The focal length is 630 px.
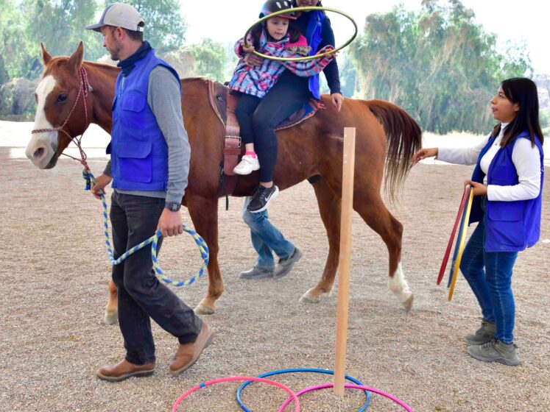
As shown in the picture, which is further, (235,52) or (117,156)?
(235,52)

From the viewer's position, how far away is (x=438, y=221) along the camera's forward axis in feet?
25.7

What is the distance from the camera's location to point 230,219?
7.56 metres

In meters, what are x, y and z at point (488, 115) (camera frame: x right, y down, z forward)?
(10.68, -4.54, 32.45)

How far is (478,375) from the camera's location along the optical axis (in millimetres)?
3296

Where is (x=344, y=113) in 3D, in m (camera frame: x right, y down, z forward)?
(0.49, -0.65, 4.43)

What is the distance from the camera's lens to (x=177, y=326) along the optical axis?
118 inches

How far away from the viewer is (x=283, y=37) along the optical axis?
4.06 meters

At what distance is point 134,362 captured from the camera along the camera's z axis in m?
3.04

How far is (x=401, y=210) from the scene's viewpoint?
8446mm

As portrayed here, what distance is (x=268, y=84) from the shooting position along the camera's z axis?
13.4ft

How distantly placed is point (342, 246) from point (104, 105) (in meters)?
1.81

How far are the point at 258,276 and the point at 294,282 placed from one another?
0.99 ft

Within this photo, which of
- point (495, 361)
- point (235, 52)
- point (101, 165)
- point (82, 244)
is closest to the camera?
point (495, 361)

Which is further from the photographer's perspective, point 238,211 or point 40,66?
point 40,66

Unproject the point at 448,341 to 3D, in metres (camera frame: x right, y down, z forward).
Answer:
(1.02, 0.80, 3.80)

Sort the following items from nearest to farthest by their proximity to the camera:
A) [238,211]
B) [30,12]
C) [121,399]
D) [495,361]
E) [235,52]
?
[121,399], [495,361], [235,52], [238,211], [30,12]

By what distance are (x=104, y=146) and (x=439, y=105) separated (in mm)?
22359

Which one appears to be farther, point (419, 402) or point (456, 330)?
point (456, 330)

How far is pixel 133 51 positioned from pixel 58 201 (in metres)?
5.70

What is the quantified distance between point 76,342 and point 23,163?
351 inches

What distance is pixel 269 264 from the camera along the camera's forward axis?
515 cm

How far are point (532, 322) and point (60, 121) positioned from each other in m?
3.23
